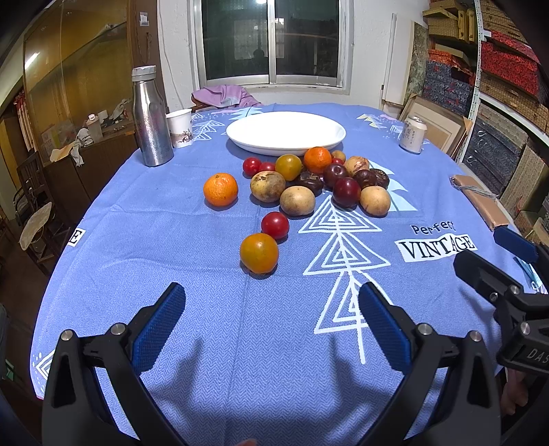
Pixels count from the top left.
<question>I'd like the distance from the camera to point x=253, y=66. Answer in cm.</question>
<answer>126.6 centimeters</answer>
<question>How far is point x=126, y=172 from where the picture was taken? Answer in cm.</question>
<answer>35.9 centimeters</answer>
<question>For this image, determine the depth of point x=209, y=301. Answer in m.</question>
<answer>0.179 meters</answer>
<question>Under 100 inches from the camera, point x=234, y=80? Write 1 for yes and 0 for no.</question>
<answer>1</answer>
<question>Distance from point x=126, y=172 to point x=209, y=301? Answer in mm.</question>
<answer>356 millimeters</answer>
